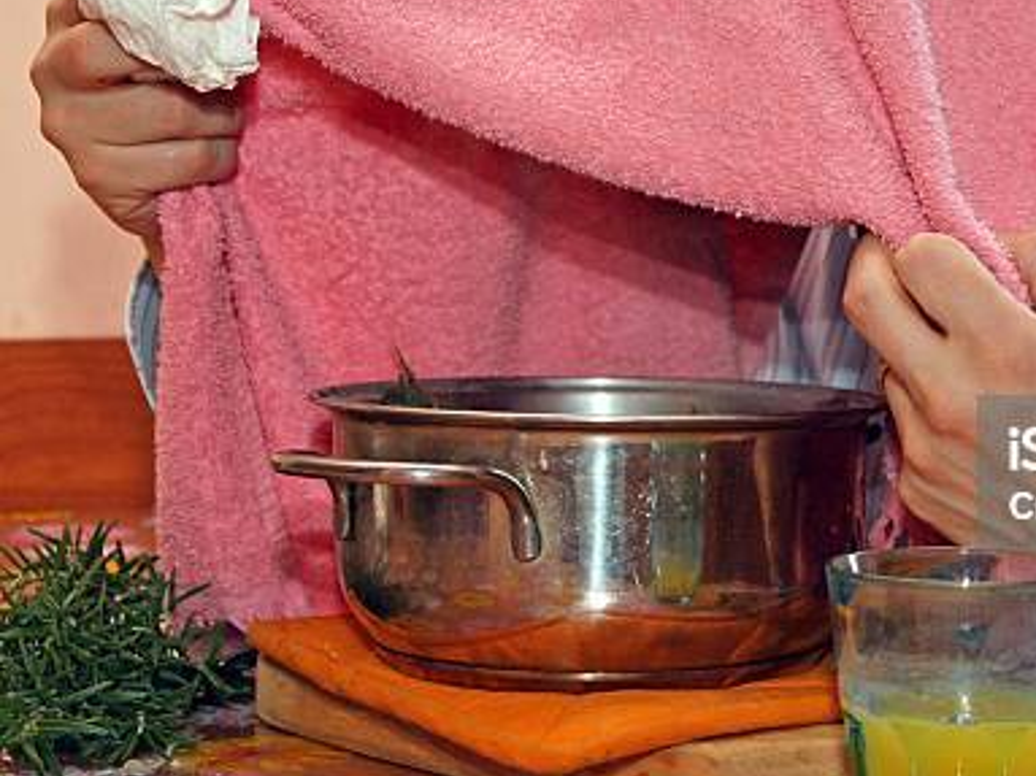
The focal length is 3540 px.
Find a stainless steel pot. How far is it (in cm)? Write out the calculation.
Pixel: (593, 525)
Edge pixels: (279, 471), (853, 520)
Size in the image = sqrt((853 - 279)^2 + (520 - 471)^2) = 576 px
Real size: about 19.9 cm
Distance = focal length * real size / size in the image = 3540 * 19.9 / 576 = 122.3 cm
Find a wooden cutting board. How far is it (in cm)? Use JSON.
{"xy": [704, 763], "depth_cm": 118.3}
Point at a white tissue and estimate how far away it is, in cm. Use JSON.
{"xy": [166, 1], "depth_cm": 135.3}
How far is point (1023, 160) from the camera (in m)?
1.325
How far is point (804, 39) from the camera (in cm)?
131.1
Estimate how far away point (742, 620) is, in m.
1.236
